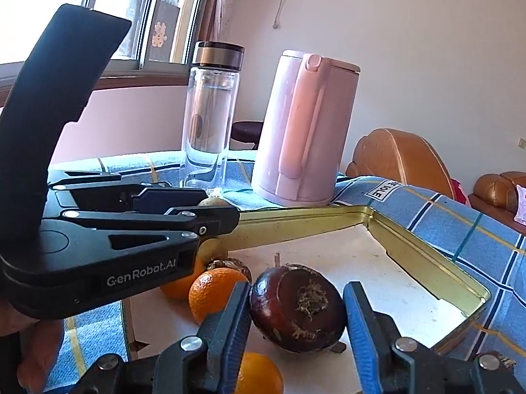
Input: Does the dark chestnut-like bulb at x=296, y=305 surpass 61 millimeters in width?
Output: No
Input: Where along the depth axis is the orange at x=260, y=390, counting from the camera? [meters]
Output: 0.12 meters from the camera.
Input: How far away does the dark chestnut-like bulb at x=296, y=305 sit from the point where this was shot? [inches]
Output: About 4 inches from the camera.
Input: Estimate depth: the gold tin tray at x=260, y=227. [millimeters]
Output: That's 289 millimeters.
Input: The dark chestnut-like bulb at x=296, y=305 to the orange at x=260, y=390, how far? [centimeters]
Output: Somewhere around 6 centimeters.
